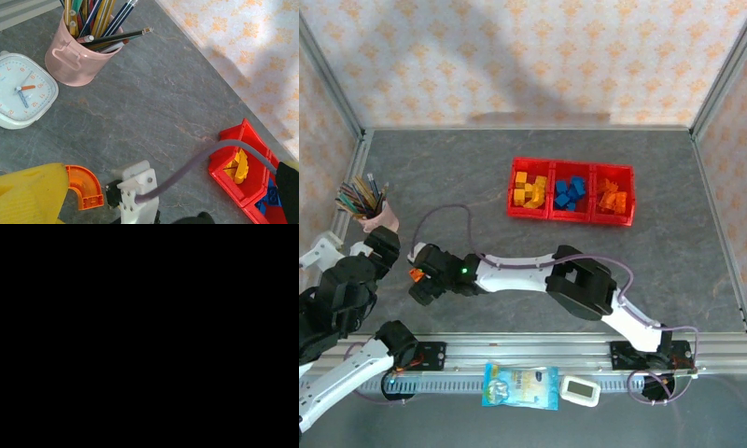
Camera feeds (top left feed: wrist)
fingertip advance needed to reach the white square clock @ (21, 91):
19.6 centimeters
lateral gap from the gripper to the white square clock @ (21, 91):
left by 20.9 centimeters
